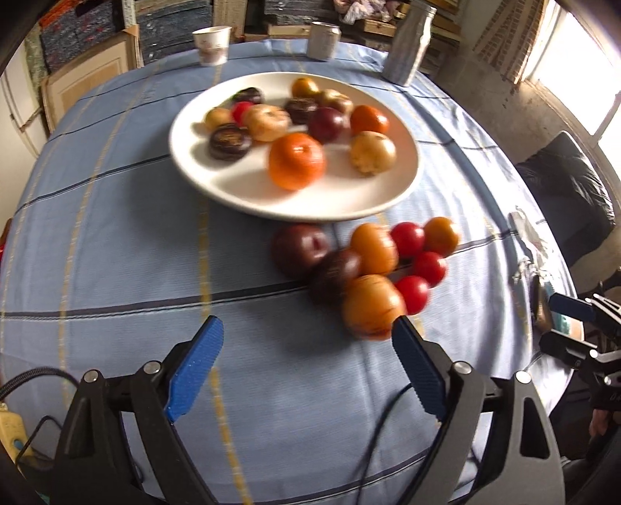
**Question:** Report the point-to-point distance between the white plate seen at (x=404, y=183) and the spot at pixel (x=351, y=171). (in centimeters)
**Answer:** 5.4

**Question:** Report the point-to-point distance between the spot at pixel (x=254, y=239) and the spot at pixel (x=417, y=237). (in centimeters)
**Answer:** 13.1

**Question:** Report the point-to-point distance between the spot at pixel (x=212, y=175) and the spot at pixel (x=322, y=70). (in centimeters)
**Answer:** 34.9

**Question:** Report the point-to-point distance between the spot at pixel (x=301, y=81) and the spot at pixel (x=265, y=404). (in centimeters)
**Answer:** 33.1

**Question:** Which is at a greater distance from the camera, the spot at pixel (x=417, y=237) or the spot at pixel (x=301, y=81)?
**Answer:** spot at pixel (x=301, y=81)

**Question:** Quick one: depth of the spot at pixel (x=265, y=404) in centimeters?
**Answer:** 13.6

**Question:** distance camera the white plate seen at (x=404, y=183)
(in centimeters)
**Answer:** 19.9

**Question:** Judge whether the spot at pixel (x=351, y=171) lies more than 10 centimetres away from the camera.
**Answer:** yes

